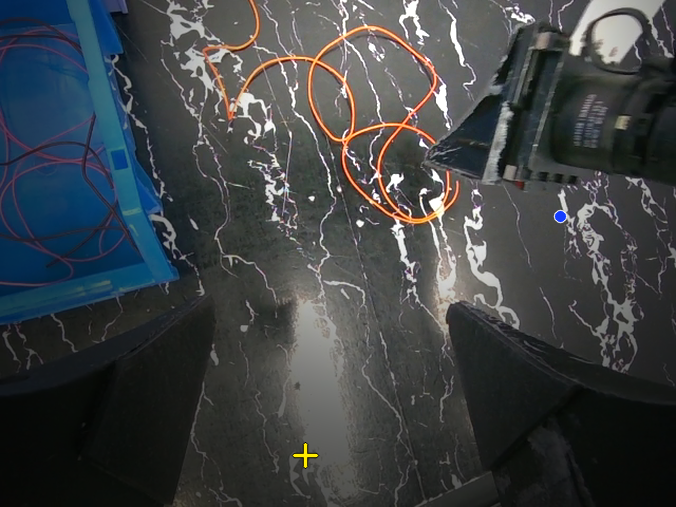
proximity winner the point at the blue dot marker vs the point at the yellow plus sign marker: The point at the yellow plus sign marker
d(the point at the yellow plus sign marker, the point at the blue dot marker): 34.5 cm
